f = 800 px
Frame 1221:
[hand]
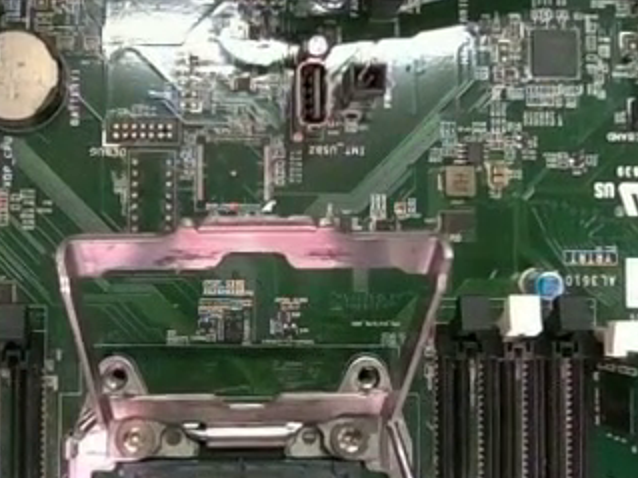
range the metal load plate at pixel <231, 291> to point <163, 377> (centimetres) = 2.5
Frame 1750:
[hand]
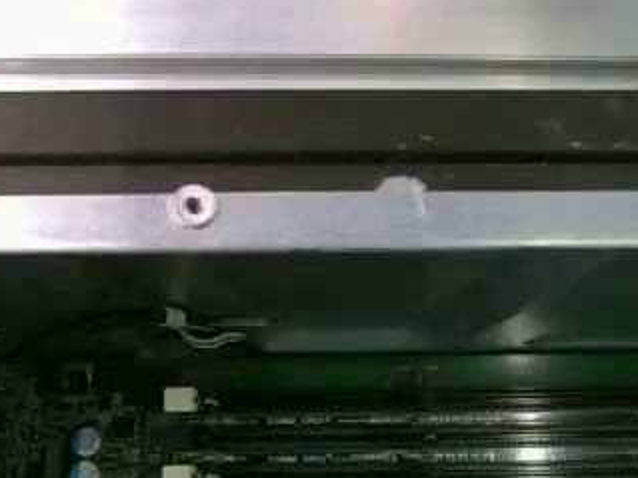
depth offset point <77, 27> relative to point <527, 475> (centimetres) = 3.5
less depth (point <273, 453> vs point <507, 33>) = point <273, 453>
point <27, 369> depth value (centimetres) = 22.4
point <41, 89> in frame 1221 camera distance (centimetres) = 17.0
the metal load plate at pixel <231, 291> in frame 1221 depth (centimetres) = 17.9
